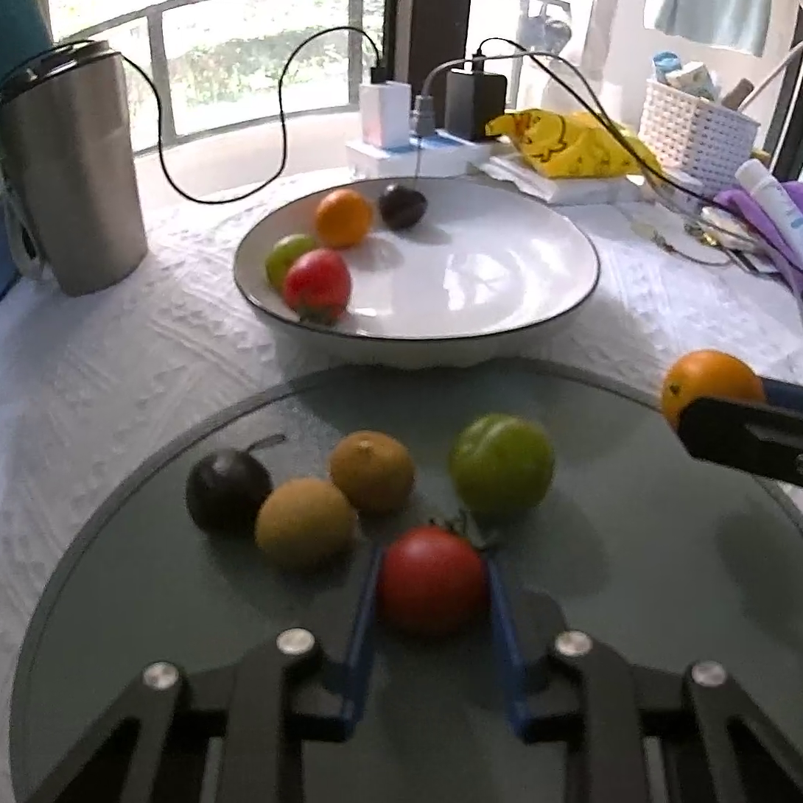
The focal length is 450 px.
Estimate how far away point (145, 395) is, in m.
0.171
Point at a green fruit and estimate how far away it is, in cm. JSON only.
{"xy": [502, 465], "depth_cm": 12.4}
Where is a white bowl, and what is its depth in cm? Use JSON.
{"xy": [507, 288], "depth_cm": 21.5}
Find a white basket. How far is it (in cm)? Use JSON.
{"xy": [699, 130], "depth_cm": 28.5}
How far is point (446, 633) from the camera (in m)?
0.109
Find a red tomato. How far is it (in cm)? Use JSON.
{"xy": [432, 590], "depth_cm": 10.3}
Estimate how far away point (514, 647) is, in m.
0.081
